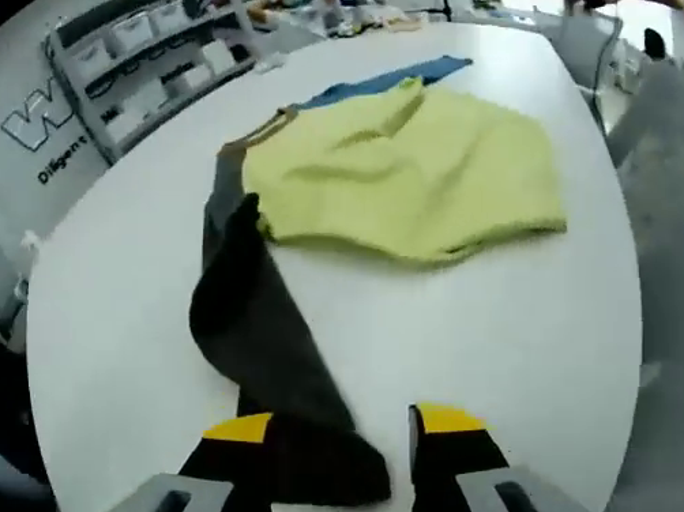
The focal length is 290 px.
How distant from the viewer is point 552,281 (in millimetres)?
153

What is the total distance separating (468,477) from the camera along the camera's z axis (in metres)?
0.054

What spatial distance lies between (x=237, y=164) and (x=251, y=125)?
160 millimetres

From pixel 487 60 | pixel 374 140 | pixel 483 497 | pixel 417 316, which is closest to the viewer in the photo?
pixel 483 497

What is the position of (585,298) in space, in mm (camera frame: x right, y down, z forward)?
(159, 24, 138)

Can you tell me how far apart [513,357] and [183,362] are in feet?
0.699

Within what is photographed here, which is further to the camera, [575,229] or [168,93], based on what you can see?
[168,93]

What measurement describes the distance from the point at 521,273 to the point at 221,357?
199 millimetres

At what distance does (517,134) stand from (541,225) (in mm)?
160

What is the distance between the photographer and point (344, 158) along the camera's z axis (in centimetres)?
26.6

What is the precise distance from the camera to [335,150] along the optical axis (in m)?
0.283

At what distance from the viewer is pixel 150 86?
161.2cm

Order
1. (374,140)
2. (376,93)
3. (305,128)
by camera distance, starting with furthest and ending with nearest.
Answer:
(376,93) → (305,128) → (374,140)

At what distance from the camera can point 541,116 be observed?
297 millimetres

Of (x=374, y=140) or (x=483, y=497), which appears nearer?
(x=483, y=497)

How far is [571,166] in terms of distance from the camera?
0.220m

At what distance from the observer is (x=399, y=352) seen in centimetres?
15.1

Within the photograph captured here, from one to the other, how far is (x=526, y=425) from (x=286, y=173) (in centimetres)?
28.1

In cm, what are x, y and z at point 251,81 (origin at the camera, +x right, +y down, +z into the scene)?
(-30.4, -60.2, 82.4)

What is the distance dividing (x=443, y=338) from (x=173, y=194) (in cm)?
38.6

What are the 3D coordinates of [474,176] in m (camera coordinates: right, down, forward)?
(0.115, -0.071, 0.227)

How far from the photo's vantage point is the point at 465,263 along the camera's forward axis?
178mm

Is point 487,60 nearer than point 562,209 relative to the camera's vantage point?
No
